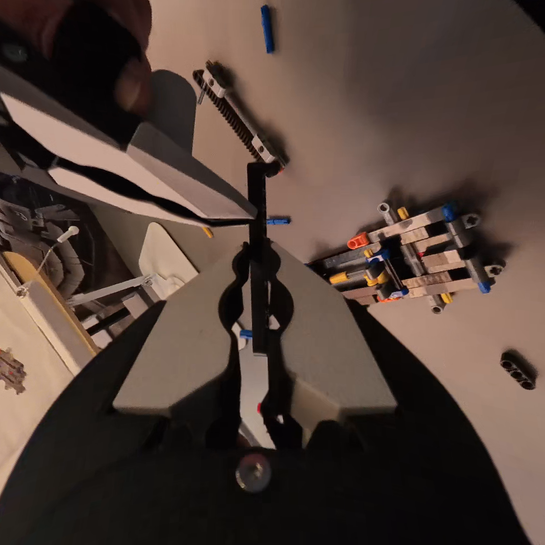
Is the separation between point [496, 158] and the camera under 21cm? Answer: Yes.
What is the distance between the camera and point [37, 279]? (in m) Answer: Around 0.319m.
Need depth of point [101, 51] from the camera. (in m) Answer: Around 0.099m.
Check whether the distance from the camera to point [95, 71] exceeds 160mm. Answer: No.
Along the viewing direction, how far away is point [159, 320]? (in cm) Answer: Around 8.4cm.
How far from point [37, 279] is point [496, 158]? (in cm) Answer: Around 43.0cm.
